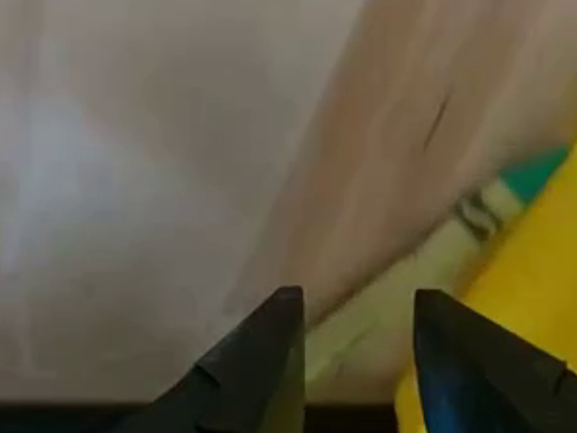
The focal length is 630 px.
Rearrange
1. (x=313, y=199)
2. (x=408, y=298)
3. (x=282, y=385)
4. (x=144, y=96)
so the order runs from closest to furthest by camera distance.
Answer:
(x=282, y=385) → (x=144, y=96) → (x=313, y=199) → (x=408, y=298)

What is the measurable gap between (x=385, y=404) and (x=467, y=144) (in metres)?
0.083

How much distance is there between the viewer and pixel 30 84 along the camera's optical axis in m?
0.091

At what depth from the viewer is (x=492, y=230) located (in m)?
0.137

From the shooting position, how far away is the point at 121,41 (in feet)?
0.299

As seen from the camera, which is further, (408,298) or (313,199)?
(408,298)

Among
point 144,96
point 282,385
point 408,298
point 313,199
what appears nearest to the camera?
point 282,385

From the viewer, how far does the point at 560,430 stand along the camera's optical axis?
0.200 ft

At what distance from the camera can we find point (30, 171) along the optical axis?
101mm

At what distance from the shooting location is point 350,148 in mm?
116

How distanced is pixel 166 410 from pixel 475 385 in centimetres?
3.8

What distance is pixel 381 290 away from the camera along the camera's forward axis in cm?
14.4

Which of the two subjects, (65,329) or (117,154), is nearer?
(117,154)

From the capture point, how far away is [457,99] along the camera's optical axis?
11.5 cm

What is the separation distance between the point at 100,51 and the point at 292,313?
0.156 feet

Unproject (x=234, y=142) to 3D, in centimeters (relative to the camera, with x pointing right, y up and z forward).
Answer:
(-0.9, 1.3, 10.8)

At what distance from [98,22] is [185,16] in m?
0.012

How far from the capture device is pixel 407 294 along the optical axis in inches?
5.81

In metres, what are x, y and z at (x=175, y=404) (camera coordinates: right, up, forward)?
(-0.012, -0.020, 0.067)

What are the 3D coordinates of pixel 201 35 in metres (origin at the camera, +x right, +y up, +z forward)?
(-0.013, 0.027, 0.094)

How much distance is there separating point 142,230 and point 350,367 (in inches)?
2.87

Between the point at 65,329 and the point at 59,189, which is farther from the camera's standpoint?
the point at 65,329
